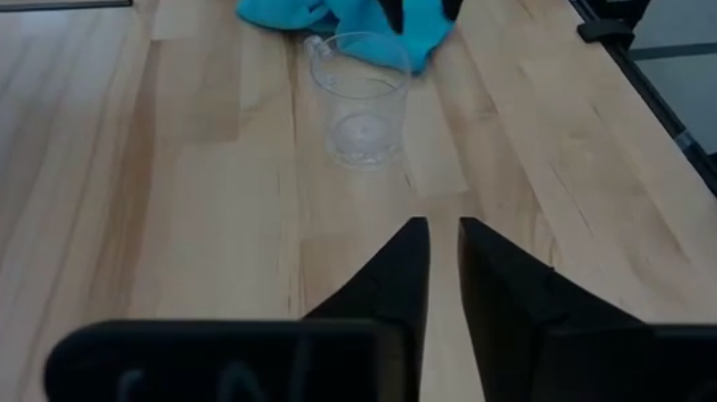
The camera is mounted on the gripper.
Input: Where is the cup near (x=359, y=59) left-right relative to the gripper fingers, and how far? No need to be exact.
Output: Should be 6 cm left.
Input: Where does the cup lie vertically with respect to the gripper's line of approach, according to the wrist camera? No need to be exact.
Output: Nudge it 1 cm up.
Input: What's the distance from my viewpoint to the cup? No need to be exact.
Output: 43 cm, roughly.
